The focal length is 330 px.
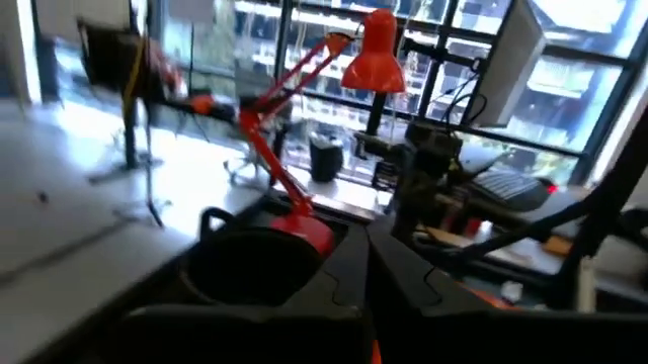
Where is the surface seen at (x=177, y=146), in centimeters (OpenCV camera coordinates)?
(-164.8, -43.3, 360.1)

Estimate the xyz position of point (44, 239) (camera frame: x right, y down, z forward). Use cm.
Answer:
(-157.5, 30.0, 180.3)

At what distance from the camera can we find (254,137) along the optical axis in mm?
691

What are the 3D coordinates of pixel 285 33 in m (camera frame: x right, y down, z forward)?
(-0.428, -1.542, 3.319)

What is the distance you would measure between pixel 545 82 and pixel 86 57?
3.713 metres

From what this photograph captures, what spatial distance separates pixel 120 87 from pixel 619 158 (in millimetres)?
2486

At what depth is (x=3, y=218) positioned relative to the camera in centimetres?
189.8

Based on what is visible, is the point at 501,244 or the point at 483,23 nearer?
the point at 501,244

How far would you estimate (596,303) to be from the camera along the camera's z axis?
699 millimetres

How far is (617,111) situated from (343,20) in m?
2.593

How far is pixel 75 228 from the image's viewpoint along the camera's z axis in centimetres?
195.1

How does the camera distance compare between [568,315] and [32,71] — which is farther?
[32,71]

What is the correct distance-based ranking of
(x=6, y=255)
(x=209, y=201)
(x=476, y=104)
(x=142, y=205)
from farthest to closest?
1. (x=209, y=201)
2. (x=142, y=205)
3. (x=6, y=255)
4. (x=476, y=104)

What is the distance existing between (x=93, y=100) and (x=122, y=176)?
1399mm

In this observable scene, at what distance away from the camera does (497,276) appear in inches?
29.10

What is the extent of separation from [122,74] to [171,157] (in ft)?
4.281

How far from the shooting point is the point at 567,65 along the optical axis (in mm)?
2889

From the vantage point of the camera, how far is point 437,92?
9.427 feet

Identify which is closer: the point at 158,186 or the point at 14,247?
the point at 14,247

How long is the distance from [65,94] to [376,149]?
12.787 feet

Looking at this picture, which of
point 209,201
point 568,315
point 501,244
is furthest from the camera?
point 209,201

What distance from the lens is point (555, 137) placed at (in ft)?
10.186

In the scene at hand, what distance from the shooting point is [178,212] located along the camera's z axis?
7.705ft
